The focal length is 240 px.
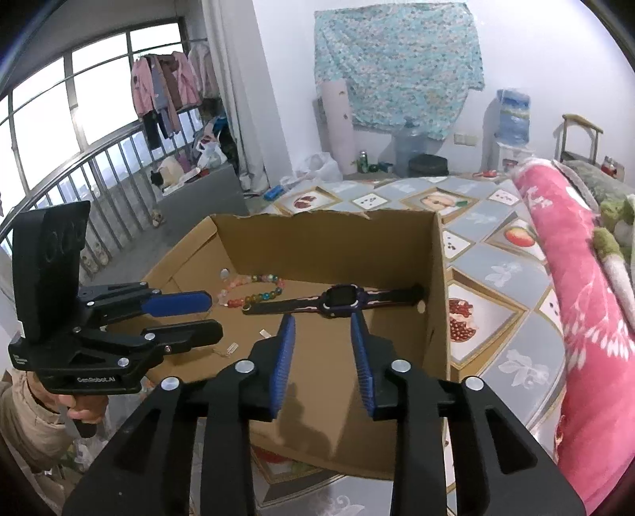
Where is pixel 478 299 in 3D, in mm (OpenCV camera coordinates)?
(177, 44, 237)

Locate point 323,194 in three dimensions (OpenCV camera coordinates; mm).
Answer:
(0, -160, 568)

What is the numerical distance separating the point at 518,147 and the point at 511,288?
5.121 ft

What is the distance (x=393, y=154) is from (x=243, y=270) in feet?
5.872

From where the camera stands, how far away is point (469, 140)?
1.416 meters

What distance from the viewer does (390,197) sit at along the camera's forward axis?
490 millimetres

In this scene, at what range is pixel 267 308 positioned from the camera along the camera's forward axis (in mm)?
307

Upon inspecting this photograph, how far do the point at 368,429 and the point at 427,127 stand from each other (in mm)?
1890

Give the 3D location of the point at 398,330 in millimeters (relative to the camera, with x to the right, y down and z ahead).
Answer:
(81, 76, 251)

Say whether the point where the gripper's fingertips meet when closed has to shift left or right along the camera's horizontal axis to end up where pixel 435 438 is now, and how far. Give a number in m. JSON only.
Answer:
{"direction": "right", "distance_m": 0.029}

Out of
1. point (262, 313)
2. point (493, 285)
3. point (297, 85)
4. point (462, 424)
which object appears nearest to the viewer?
point (462, 424)

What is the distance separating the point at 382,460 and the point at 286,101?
6.243ft

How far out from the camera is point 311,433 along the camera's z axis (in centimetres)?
18.0

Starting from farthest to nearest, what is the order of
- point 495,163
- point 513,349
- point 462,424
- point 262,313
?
point 495,163, point 262,313, point 513,349, point 462,424

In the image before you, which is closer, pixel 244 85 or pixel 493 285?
pixel 493 285

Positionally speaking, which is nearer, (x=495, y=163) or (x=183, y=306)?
(x=183, y=306)

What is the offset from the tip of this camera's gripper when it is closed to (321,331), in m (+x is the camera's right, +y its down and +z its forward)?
(-0.004, 0.044, 0.143)

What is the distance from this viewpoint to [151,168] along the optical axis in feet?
6.010

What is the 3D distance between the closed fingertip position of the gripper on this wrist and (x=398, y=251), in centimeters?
16.1

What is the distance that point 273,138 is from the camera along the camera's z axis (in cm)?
160.0

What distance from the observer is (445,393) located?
68mm

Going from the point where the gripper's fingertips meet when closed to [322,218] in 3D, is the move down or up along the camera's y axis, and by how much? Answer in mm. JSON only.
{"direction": "up", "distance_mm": 85}

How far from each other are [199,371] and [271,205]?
1.383ft

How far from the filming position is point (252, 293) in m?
0.341

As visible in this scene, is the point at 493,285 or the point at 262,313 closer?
the point at 493,285

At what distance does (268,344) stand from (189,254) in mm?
266

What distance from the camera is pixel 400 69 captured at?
1322 millimetres
